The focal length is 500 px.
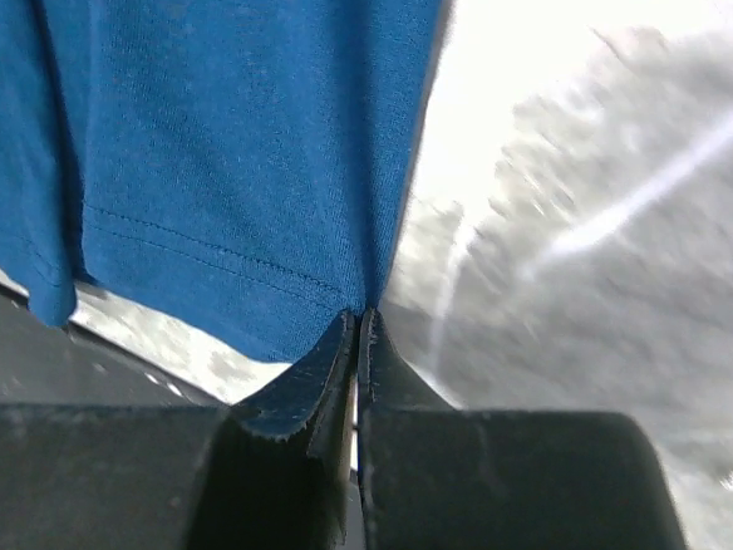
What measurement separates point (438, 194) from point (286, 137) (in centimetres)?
4.3

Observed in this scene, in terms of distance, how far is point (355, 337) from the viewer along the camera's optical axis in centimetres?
12.4

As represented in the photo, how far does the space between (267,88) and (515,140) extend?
64mm

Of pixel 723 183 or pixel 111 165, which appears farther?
pixel 111 165

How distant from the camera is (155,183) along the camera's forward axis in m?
0.15

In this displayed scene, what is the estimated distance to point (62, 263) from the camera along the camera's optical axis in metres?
0.18

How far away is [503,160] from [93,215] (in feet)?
0.44

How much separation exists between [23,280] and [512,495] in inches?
8.70

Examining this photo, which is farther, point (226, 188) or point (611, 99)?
point (226, 188)

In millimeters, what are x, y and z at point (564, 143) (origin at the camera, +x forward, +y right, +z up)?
(109, 44, 29)

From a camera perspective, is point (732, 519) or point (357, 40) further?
point (732, 519)

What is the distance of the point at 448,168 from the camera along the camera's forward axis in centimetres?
12.1

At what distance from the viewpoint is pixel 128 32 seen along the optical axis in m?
0.13

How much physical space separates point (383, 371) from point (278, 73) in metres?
0.08

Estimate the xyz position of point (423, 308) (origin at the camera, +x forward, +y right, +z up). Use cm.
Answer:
(14.3, 1.7, -1.0)

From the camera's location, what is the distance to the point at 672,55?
0.308 feet

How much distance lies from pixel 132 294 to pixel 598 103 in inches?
6.33

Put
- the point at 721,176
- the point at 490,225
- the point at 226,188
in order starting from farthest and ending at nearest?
the point at 226,188 > the point at 490,225 > the point at 721,176

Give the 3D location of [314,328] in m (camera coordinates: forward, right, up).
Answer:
(0.153, -0.016, -0.016)

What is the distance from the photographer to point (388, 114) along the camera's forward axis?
11.8cm

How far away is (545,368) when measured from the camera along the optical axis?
0.14 meters

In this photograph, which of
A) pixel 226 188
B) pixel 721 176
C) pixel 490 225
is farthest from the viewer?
pixel 226 188

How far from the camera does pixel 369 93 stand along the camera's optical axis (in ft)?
0.39
